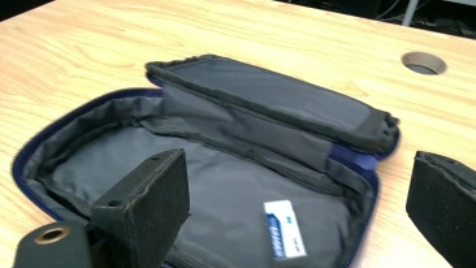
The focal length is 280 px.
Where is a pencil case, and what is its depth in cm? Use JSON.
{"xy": [286, 143], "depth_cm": 20.0}
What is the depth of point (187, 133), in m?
0.236
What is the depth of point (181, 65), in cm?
26.6
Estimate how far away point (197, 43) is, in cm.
35.5
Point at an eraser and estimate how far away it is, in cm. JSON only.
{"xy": [288, 246], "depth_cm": 16.1}
